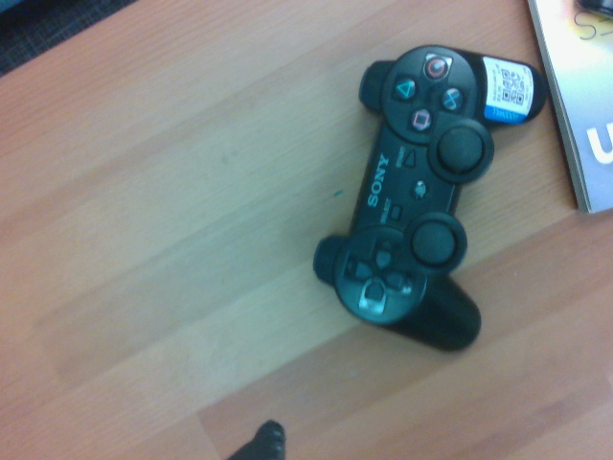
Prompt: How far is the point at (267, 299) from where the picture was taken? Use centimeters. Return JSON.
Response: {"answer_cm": 30.7}

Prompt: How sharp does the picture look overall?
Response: The picture is rather soft and slightly blurry, with fine details not very crisp.

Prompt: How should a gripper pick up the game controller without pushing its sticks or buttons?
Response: Grip it gently by one of its handles, keeping clear of the thumbsticks and buttons.

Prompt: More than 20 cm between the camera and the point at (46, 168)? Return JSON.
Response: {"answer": true}

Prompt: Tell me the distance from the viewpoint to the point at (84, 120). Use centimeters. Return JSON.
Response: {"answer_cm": 30.9}

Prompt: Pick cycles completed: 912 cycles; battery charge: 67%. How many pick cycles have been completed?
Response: 912 cycles have been completed.

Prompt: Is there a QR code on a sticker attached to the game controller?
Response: Yes, one of its handles has a sticker with a QR code on it.

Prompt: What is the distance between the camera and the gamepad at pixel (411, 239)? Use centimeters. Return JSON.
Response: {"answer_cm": 26.1}

